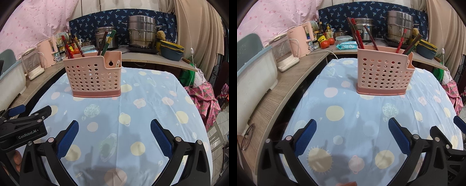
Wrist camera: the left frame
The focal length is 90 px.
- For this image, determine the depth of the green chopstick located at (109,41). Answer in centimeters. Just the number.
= 19.4
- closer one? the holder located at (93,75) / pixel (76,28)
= holder located at (93,75)
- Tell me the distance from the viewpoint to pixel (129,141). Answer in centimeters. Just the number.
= 18.6
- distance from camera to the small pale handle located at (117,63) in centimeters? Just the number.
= 28.7
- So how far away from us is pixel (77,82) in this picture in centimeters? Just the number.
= 27.9
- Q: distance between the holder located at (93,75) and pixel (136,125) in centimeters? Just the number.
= 18.7
